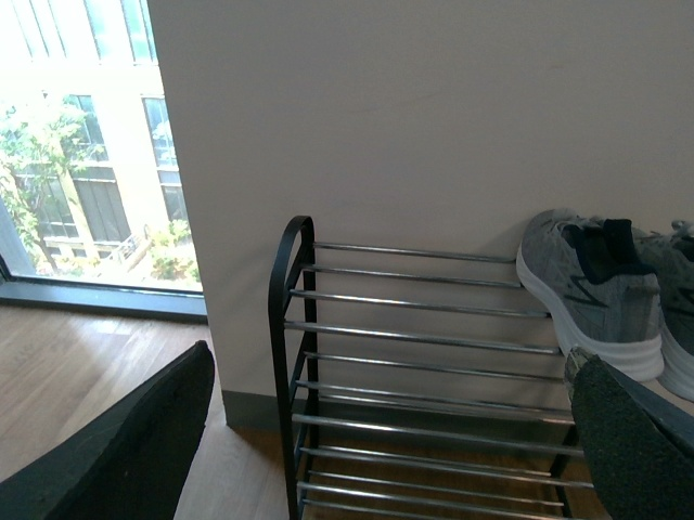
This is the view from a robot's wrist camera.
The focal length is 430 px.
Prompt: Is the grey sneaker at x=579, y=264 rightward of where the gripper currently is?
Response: yes

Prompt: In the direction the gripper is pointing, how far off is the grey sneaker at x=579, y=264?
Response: 9.6 inches

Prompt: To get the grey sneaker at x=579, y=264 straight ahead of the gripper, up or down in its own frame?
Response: down

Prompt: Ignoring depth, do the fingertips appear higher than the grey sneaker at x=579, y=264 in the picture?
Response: no

